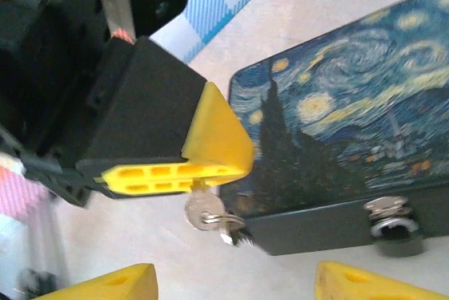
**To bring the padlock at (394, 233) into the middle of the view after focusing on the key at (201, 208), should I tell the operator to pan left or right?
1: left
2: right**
2: right

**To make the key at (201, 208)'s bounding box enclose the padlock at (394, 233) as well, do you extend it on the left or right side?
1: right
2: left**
1: right

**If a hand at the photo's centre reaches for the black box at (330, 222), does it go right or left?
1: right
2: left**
1: right

